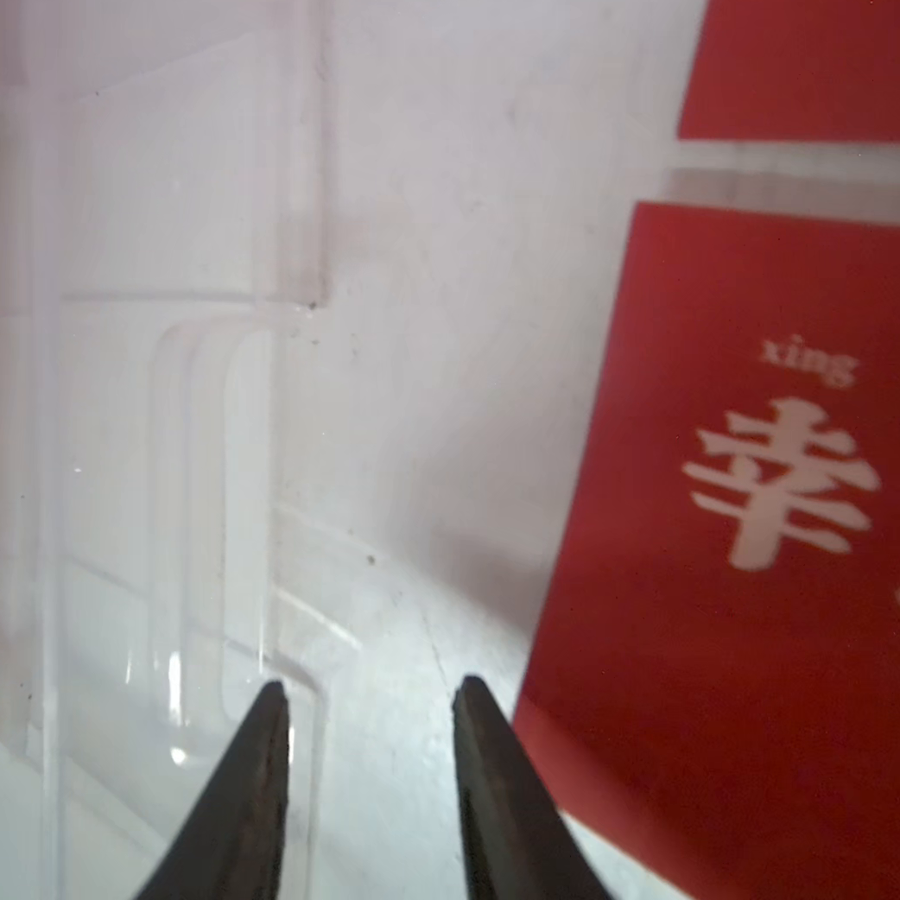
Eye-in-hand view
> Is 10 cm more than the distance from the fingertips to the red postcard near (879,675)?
Yes.
